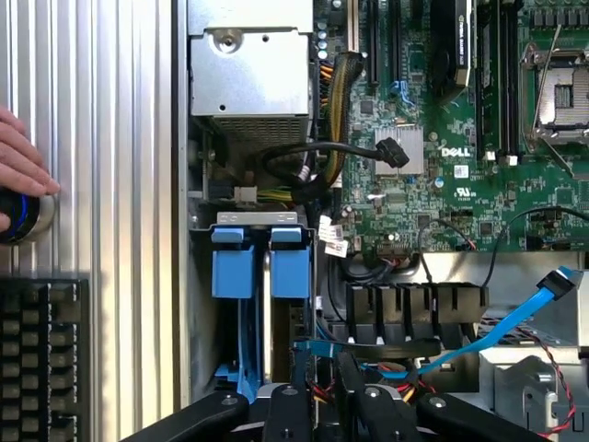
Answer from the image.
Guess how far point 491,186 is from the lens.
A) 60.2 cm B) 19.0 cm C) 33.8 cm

C) 33.8 cm

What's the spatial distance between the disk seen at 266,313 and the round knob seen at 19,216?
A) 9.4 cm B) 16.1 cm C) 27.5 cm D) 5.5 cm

C) 27.5 cm

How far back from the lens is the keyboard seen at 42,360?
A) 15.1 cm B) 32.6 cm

B) 32.6 cm

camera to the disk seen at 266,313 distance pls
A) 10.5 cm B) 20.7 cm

B) 20.7 cm

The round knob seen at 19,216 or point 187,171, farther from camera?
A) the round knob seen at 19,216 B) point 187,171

A) the round knob seen at 19,216

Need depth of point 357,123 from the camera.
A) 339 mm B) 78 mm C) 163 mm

A) 339 mm

